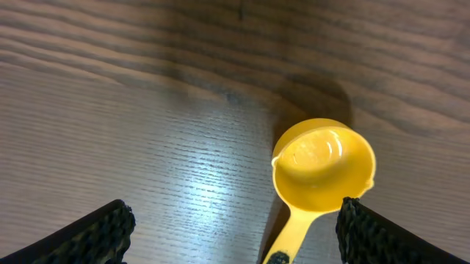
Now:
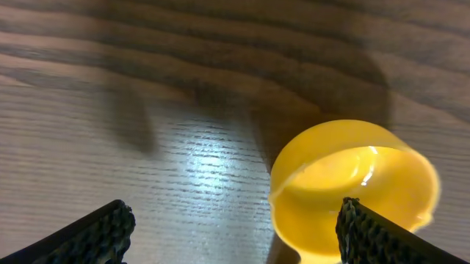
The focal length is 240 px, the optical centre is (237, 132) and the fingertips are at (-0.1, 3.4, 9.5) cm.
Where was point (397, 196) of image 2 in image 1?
[354, 173]
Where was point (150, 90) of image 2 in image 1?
[199, 93]
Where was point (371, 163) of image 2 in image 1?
[340, 151]
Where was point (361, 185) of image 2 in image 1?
[334, 166]
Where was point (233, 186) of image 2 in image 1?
[245, 164]
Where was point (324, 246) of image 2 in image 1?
[307, 206]
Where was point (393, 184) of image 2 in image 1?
[352, 165]
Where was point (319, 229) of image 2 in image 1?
[305, 196]
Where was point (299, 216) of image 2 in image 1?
[291, 187]
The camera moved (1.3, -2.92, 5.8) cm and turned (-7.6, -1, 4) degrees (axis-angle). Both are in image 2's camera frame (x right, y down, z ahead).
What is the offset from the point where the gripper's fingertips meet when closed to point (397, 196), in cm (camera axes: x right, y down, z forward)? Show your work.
Match in image 1: (354, 173)
Lens distortion: small
Without the rotation = (354, 173) rotated by (7.6, 1, -4) degrees = (359, 133)
Parallax in y = 133 - 196 = -63 px
Pixels from centre = 133 - 132 = 1 px
Depth = (focal length * move down - pixels from centre * move ahead) / parallax = (240 * (-2.92) - 1 * 5.8) / (-63) = (-700.8 - 5.8) / (-63) = -706.6 / (-63) = 11.2 cm
Right of the camera ≈ 7.6 cm
Down from the camera ≈ 3.1 cm
Offset = (right, down, depth) - fingertips = (7.6, 3.1, 11.2) - (-0.1, 3.4, 9.5) = (7.7, -0.3, 1.7) cm
Between the fingers? no
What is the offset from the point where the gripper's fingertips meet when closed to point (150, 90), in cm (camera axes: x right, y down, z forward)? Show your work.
Match in image 1: (199, 93)
Lens distortion: small
Without the rotation = (199, 93) rotated by (7.6, 1, -4) degrees = (198, 62)
Parallax in x = 198 - 150 = 48 px
Pixels from centre = 198 - 237 = -39 px
Depth = (focal length * move right - pixels from centre * move ahead) / parallax = (240 * 1.3 - (-39) * 5.8) / 48 = (312 - (-226.2)) / 48 = 538.2 / 48 = 11.2 cm
Right of the camera = (x - centre x) * depth / focal length = (150 - 237) * 11.2 / 240 = -4.1 cm
Down from the camera = (y - centre y) * depth / focal length = (90 - 132) * 11.2 / 240 = -2.0 cm
Offset = (right, down, depth) - fingertips = (-4.1, -2.0, 11.2) - (-0.1, 3.4, 9.5) = (-4.0, -5.4, 1.7) cm
Between the fingers? no
